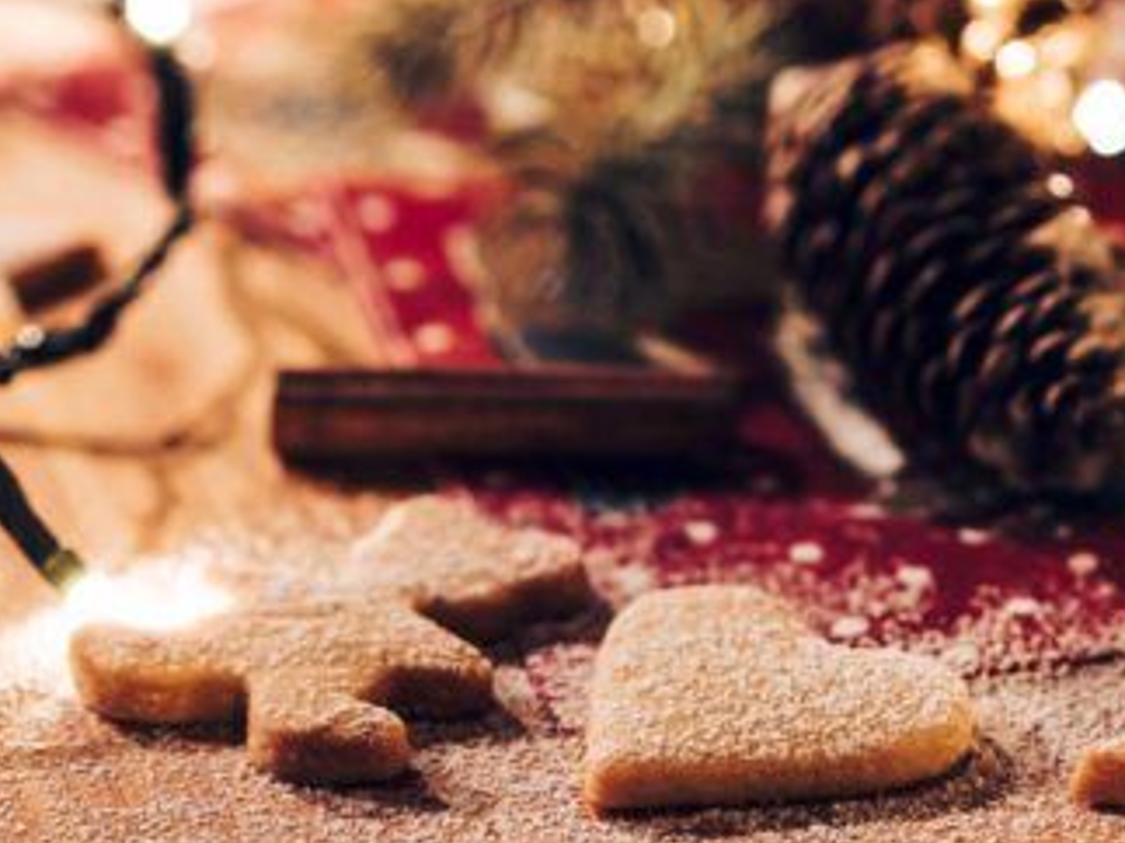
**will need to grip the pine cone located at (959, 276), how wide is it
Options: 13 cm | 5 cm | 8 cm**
5 cm

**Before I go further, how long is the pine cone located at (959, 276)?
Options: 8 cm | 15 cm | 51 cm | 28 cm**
8 cm

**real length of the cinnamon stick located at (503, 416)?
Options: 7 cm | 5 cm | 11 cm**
7 cm

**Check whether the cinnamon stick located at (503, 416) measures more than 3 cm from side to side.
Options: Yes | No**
No

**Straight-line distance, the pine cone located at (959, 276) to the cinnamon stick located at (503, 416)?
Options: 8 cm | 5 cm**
8 cm

